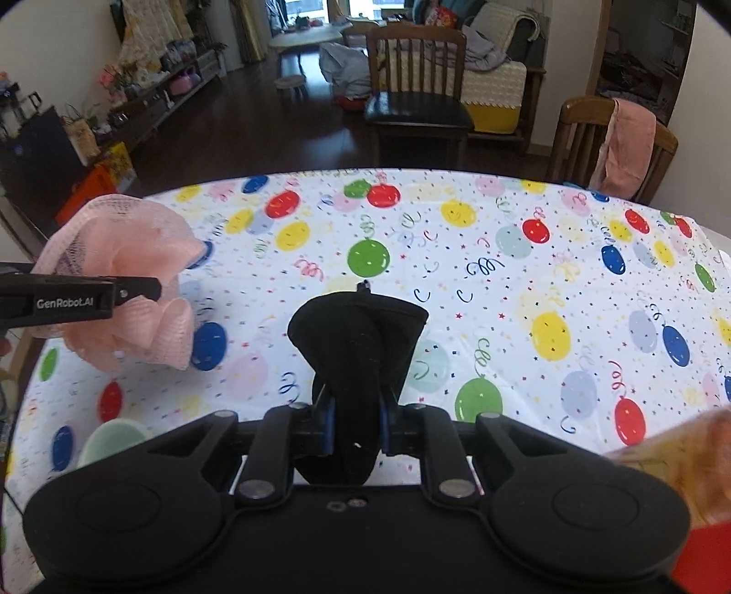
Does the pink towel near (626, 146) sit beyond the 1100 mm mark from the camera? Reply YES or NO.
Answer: NO
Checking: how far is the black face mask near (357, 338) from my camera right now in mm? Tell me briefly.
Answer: Close to 128 mm.
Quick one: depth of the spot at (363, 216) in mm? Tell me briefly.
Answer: 391 mm.
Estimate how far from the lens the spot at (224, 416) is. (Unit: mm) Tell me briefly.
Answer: Depth: 87 mm.
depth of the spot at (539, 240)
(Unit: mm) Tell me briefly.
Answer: Depth: 355 mm.
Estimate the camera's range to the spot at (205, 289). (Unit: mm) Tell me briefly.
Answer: Its depth is about 350 mm.
